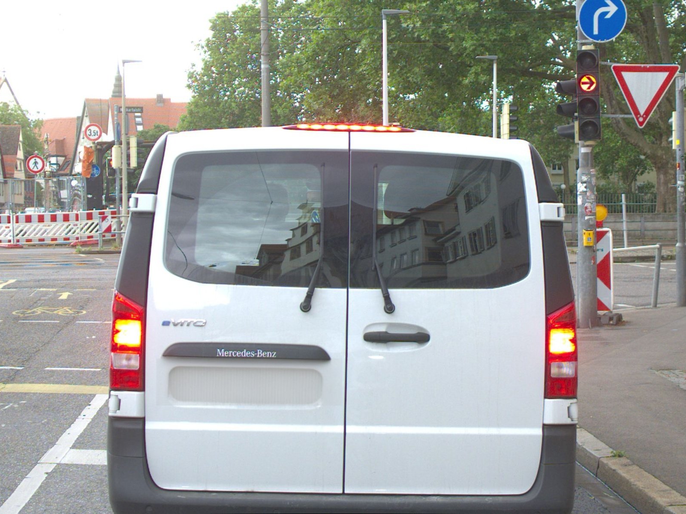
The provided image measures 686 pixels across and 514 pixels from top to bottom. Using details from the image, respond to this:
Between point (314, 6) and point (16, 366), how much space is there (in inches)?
1180

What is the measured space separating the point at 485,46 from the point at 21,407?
31.8 meters

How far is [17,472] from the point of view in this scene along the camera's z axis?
8.99 metres

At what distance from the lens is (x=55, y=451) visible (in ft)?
32.2

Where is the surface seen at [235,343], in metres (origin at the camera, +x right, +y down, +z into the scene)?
(-0.38, 0.30, 5.13)

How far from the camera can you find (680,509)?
773 centimetres

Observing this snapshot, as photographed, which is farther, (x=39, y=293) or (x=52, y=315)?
(x=39, y=293)

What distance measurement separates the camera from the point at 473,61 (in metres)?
43.0

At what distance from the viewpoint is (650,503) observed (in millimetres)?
7870

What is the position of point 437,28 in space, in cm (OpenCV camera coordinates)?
(264, -634, 4105)

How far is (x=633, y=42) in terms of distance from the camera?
49.4 m

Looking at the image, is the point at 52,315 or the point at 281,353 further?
the point at 52,315

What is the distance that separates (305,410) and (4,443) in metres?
5.39

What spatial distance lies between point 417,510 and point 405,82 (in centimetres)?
4518

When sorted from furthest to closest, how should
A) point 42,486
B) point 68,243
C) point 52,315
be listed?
point 68,243
point 52,315
point 42,486

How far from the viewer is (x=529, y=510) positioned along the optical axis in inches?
206

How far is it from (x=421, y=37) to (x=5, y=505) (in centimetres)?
3446

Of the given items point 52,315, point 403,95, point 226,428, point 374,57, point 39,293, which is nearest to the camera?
point 226,428

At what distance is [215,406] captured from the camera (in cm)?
518

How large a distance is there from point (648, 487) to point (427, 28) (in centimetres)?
3423

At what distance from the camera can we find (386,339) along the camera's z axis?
5.17 metres

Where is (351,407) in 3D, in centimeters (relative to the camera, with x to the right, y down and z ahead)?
(3, 53, 516)

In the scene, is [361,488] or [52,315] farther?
[52,315]
